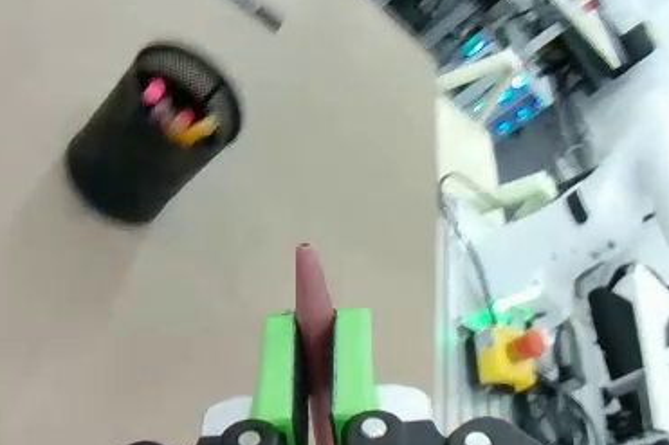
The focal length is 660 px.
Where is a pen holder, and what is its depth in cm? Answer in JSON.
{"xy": [127, 168], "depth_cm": 39.7}
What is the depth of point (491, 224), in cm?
109.2
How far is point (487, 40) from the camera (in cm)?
273.9
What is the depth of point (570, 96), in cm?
416.0
